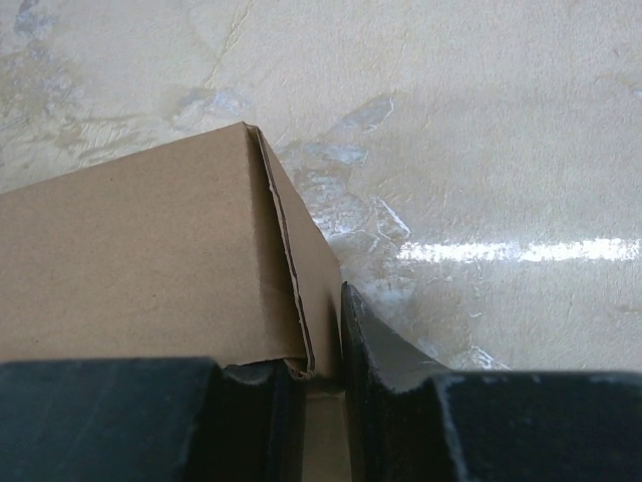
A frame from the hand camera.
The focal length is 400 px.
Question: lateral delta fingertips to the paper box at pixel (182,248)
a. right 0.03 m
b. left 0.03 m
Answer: b. left 0.03 m

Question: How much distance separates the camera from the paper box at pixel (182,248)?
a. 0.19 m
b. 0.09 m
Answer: b. 0.09 m

